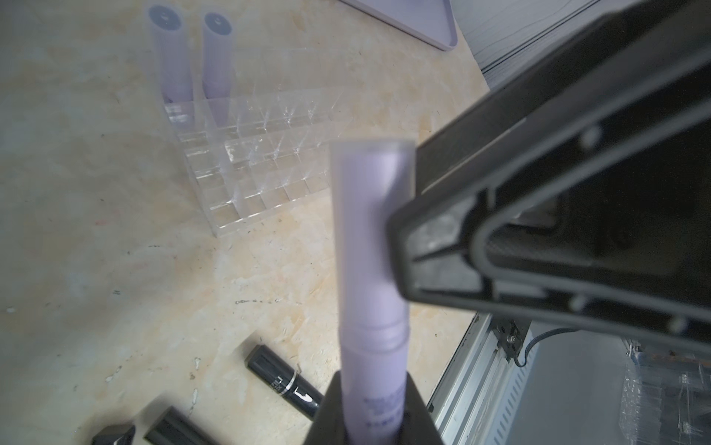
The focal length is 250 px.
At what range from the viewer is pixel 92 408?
6.03 inches

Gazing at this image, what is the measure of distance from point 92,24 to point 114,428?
0.863 ft

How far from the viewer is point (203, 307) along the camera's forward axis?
0.191m

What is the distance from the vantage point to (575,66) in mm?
61

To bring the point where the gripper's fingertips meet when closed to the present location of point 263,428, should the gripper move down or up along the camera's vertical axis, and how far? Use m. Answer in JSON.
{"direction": "down", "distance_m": 0.094}

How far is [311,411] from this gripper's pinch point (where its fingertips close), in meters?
0.145

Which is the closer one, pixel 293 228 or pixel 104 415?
pixel 104 415

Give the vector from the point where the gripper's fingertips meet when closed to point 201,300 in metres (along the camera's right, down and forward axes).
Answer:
(-0.126, -0.004, 0.097)

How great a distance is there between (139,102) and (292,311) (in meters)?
0.197

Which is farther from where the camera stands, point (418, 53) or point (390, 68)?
point (418, 53)

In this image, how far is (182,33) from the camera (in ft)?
0.407

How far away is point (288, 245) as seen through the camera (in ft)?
0.769

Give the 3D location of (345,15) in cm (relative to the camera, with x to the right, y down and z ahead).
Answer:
(-2.4, -27.0, 32.5)

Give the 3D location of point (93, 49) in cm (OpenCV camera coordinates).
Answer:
(-19.8, -12.8, 18.3)

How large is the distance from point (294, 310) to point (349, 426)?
17.6cm

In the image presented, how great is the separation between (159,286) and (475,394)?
1.221ft

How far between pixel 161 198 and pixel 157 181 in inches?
0.52

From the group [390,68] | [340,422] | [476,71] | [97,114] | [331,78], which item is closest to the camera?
[340,422]

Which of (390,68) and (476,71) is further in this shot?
(476,71)

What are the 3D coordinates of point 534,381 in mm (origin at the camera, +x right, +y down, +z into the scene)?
(280, 223, 409)

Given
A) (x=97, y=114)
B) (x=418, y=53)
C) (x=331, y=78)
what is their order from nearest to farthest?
(x=97, y=114) < (x=331, y=78) < (x=418, y=53)

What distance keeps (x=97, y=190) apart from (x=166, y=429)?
15.7 cm

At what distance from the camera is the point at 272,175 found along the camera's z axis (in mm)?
237

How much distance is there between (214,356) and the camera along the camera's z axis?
0.190m

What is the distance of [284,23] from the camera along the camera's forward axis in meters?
0.274

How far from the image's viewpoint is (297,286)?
0.764ft

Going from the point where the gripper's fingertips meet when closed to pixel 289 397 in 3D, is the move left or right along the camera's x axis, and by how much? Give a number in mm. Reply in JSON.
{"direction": "left", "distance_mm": 59}
